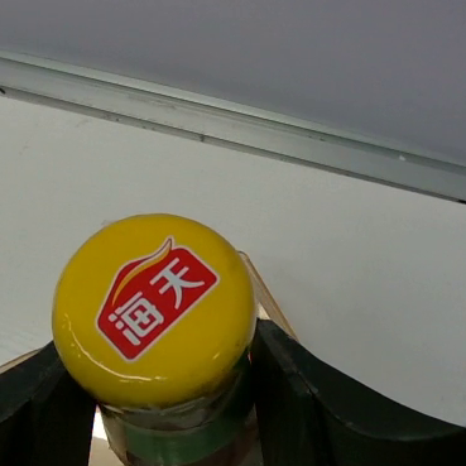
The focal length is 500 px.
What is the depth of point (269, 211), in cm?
35.8
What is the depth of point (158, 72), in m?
0.393
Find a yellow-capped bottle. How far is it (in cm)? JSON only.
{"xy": [155, 301], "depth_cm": 9.4}
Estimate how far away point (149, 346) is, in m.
0.090
